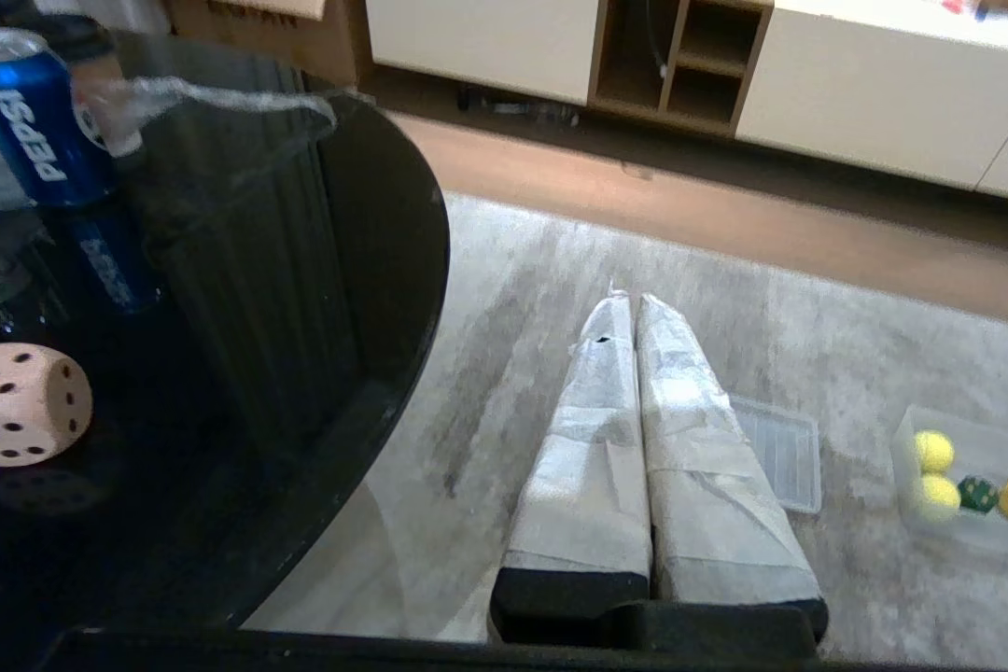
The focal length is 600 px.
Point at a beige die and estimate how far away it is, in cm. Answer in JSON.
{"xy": [28, 403], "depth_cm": 29.8}
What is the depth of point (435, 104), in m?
1.651
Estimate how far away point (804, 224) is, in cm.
141.3
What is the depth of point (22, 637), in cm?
26.2
